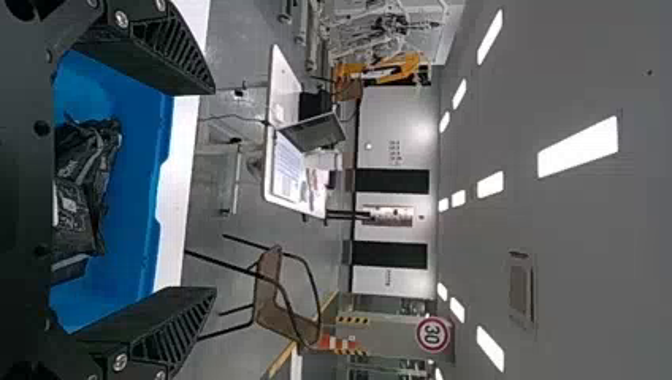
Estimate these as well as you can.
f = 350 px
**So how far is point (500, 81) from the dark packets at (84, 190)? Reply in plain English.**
Around 18.4 feet, point to point.

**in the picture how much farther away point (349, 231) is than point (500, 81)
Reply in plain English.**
About 15.7 feet further away.

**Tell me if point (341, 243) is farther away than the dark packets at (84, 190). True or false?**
true

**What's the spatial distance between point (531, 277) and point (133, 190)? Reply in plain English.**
Around 13.6 feet.

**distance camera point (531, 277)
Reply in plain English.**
I'd estimate 12.2 feet.

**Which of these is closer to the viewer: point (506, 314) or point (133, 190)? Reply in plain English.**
Point (133, 190) is closest.

